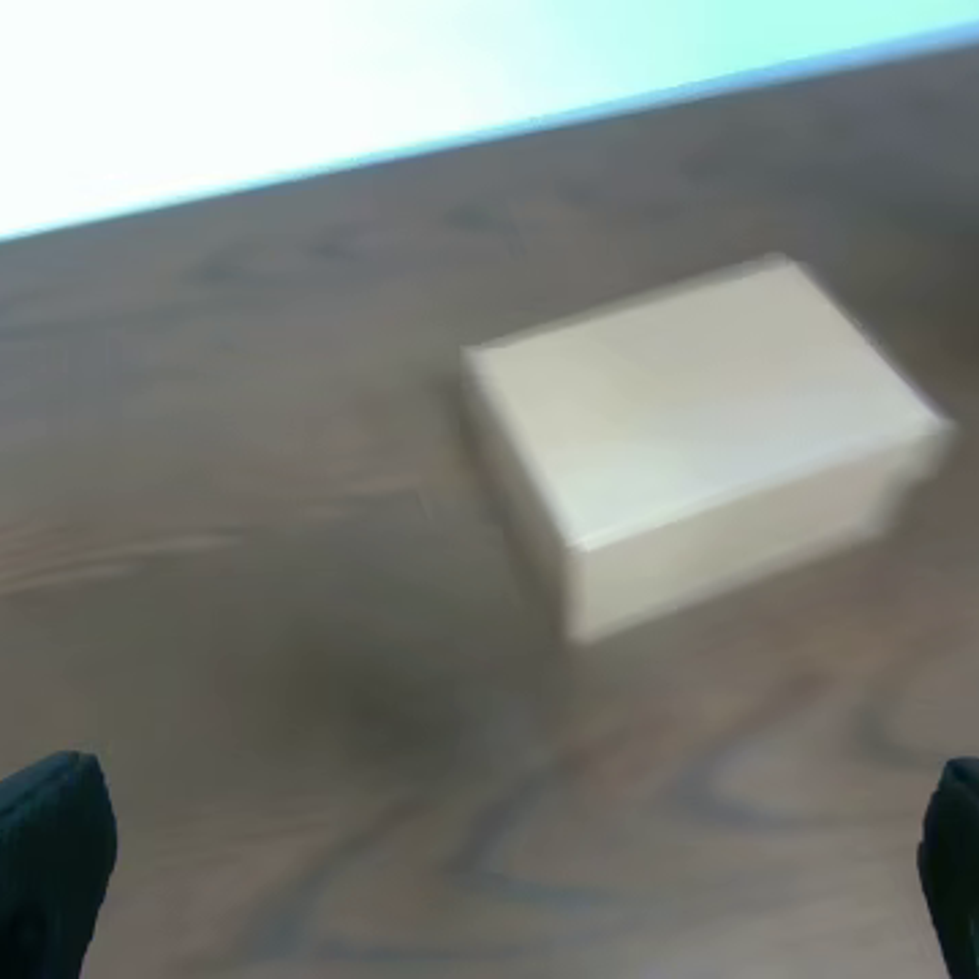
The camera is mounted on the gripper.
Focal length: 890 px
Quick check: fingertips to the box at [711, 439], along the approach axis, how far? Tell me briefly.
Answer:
12.5 in along the approach axis.
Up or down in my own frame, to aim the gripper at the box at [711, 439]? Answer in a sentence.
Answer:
Move down.
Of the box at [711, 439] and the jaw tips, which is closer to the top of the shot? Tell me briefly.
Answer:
The box at [711, 439] is closer to the top edge than the jaw tips.
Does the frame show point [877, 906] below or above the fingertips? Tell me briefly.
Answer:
In the frame, point [877, 906] is below the fingertips.
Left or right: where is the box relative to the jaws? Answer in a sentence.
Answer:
The answer is right.
